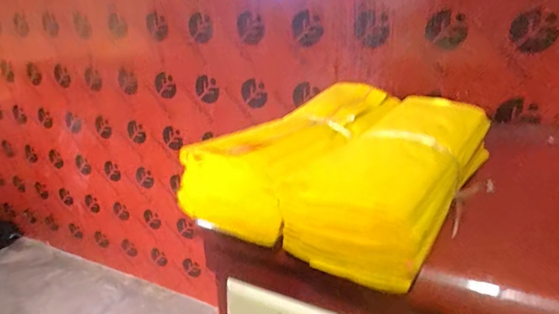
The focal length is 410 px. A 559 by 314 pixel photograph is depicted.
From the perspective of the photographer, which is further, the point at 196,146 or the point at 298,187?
the point at 196,146

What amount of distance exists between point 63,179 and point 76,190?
0.068 metres

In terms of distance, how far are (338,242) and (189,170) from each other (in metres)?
0.172

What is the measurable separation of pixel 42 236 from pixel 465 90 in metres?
1.642

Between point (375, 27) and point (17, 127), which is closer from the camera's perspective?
point (375, 27)

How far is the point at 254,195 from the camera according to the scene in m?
0.375

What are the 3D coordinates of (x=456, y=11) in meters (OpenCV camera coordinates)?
(0.308, -0.254, 0.709)

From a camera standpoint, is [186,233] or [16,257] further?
[16,257]

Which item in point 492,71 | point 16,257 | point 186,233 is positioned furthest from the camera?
point 16,257

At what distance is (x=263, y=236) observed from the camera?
0.377m

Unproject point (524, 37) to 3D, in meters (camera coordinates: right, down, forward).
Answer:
(0.409, -0.199, 0.679)

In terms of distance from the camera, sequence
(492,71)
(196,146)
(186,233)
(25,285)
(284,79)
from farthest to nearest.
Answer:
(25,285) → (186,233) → (284,79) → (492,71) → (196,146)

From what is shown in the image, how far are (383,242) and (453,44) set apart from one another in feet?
1.800

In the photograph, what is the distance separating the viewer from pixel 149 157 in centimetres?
123.2

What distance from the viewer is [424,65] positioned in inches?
29.98

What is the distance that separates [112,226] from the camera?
1.436 m

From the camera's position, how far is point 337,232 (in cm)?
33.1

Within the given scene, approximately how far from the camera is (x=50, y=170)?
1.470 m

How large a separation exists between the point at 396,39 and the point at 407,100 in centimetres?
23.0

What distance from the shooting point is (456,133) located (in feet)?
1.591

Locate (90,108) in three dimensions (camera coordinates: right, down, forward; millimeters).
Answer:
(-570, -147, 1230)

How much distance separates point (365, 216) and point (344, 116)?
241 millimetres

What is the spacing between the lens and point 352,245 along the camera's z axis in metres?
0.328
